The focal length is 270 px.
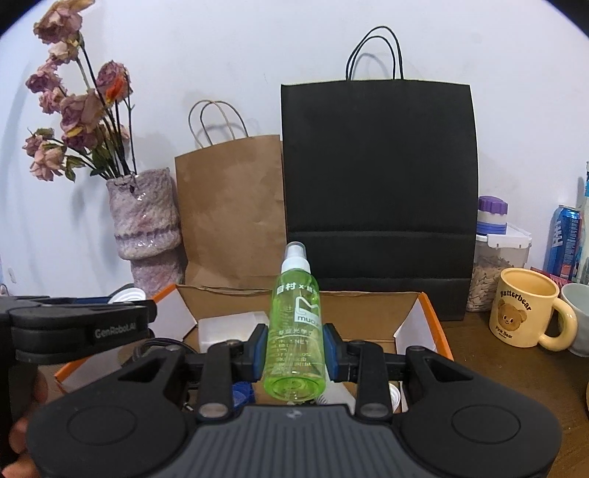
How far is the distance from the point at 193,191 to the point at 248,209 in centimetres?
11.9

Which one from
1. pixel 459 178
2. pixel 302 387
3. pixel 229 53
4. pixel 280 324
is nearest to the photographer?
pixel 302 387

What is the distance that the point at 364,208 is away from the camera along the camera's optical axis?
33.6cm

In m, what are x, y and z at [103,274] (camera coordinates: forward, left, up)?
(0.645, 0.552, -0.026)

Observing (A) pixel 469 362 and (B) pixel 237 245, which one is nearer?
(A) pixel 469 362

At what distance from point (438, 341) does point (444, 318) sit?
0.17 meters

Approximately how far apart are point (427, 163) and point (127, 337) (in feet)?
1.15

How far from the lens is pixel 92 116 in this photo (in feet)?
0.93

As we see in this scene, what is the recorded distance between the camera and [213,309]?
1.215 feet

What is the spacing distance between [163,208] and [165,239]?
5.7cm

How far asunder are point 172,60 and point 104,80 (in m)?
0.23

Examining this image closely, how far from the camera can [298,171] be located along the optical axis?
0.34 meters

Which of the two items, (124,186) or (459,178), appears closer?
(459,178)

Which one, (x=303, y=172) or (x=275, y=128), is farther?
(x=275, y=128)

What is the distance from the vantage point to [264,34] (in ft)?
1.18

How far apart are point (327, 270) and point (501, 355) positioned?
26.6 centimetres

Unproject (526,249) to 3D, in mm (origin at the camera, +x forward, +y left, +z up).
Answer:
(299, -344, 25)

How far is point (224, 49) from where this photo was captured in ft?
1.25

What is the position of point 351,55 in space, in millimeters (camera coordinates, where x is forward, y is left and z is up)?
(324, -86, 326)

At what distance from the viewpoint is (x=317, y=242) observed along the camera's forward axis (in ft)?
1.19

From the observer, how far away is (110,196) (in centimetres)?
39.7

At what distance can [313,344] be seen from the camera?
0.408 ft

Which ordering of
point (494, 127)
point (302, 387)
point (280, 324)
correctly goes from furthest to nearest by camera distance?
1. point (494, 127)
2. point (280, 324)
3. point (302, 387)
